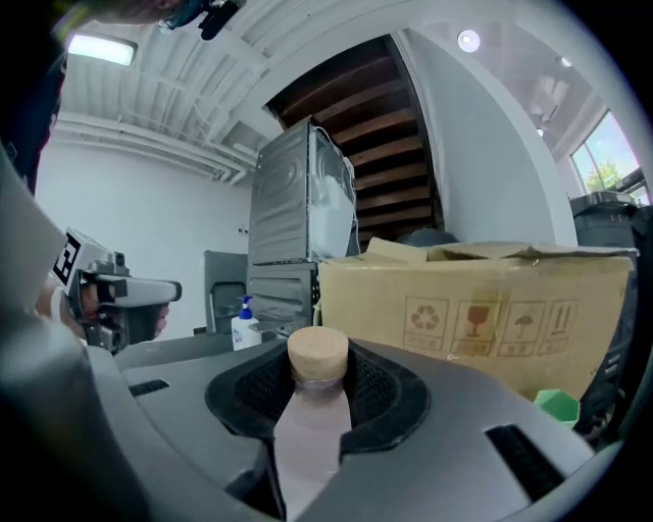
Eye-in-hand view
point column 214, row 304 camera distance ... 1.63m
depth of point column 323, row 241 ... 0.68m
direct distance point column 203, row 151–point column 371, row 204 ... 2.24m
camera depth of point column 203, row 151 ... 1.36m
